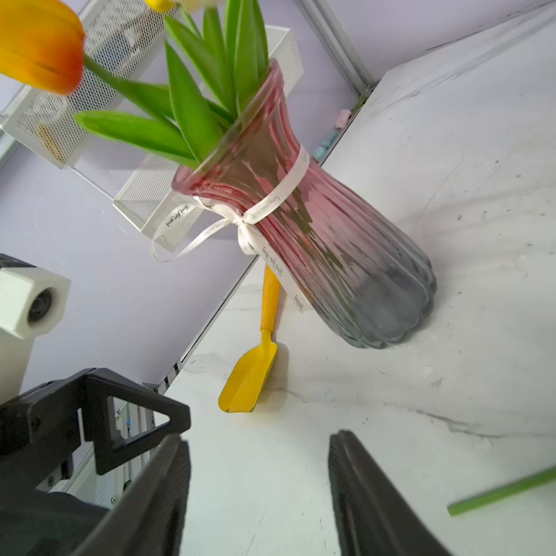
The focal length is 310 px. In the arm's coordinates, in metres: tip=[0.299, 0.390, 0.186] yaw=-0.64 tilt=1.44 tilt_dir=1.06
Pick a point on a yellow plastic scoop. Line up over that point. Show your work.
Yellow plastic scoop: pixel (241, 392)
Going straight down, the gripper lands: below the image
Offset right in the image ~ -0.169 m
Offset up in the image ~ 0.167 m
Image right, in the arm's axes = (cos(yaw), sin(yaw)) = (cos(-0.64), sin(-0.64)) = (0.802, -0.597)
Image up, in the arm's axes = (-sin(yaw), cos(yaw)) = (0.597, 0.802)
Move = offset right * image right + offset up * image up = -0.169 * (0.802, -0.597) + 0.167 * (0.597, 0.802) = (-0.036, 0.235) m
Target = tip + move = (0.299, 0.390) + (-0.036, 0.235) = (0.263, 0.625) m
Length of the move = sqrt((-0.036)**2 + 0.235**2) = 0.238 m
Lined up already (within 0.02 m)? 0.238 >= 0.02, so no
